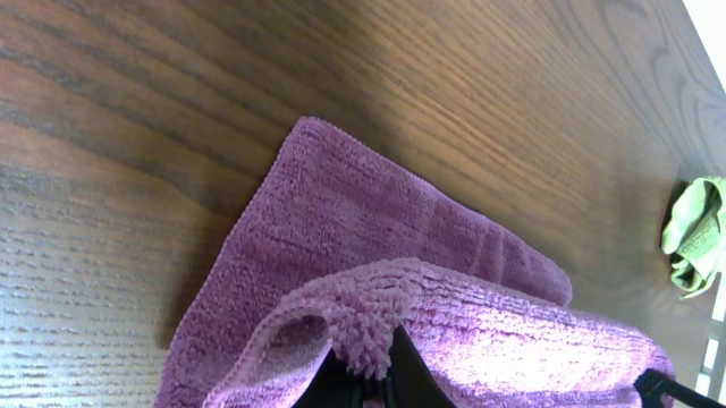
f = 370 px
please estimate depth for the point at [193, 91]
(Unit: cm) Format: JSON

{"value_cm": 13.7}

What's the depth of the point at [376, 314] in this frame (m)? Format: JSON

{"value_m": 0.080}

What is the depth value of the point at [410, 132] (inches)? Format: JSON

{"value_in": 7.9}

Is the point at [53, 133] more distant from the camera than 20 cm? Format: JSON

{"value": false}

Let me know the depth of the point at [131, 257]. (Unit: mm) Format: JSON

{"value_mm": 133}

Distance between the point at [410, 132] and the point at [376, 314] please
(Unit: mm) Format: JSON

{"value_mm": 139}

